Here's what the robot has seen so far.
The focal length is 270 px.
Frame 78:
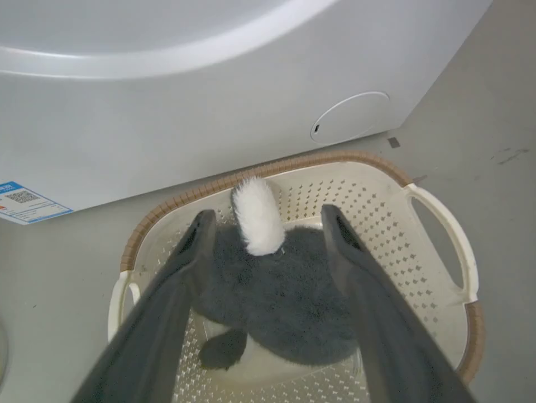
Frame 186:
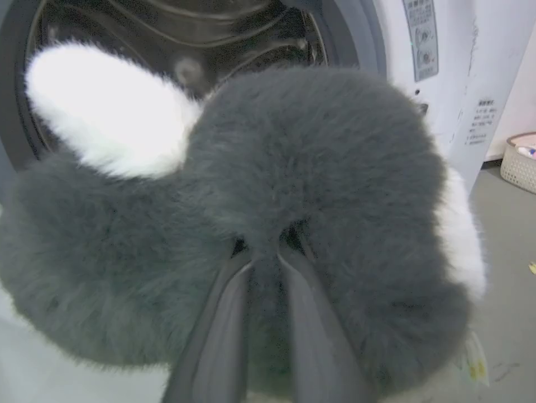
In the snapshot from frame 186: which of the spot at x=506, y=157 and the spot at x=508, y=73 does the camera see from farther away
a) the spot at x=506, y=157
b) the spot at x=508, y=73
a) the spot at x=506, y=157
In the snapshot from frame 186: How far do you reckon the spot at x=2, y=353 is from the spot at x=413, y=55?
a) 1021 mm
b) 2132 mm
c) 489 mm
c) 489 mm
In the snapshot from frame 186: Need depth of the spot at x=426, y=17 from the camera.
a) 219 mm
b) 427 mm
a) 219 mm
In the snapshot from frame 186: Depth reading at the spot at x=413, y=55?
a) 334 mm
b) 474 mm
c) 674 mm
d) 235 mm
d) 235 mm
